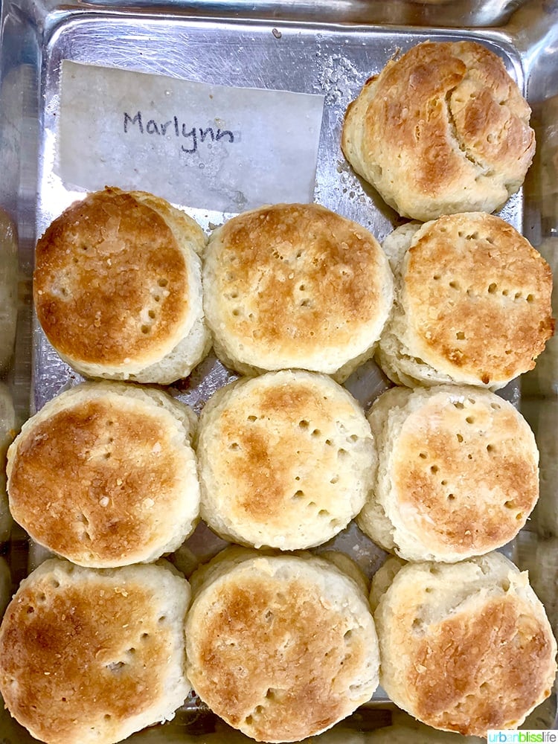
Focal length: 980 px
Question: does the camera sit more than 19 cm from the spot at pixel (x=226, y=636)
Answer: Yes.

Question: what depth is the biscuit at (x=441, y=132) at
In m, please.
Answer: 0.37

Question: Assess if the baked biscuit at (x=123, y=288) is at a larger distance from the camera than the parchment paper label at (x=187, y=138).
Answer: No.

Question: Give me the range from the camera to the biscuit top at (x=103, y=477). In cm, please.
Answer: 35

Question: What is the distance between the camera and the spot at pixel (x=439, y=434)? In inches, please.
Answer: 14

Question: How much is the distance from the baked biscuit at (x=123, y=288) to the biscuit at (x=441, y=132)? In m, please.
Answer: 0.13

